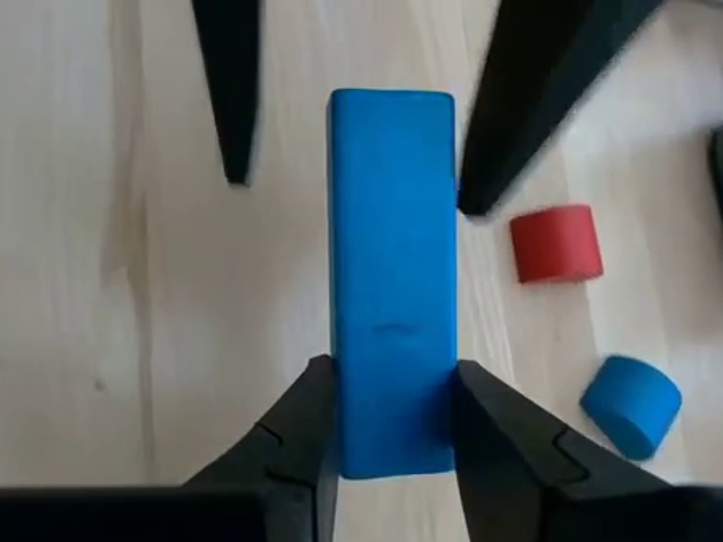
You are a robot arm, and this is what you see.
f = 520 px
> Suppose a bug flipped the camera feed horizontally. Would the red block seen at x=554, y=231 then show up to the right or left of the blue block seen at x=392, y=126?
left
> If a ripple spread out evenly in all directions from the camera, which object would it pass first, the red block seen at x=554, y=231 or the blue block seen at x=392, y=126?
the blue block
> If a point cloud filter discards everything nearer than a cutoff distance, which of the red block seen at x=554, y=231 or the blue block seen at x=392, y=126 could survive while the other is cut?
the red block
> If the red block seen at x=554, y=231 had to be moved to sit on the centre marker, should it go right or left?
left
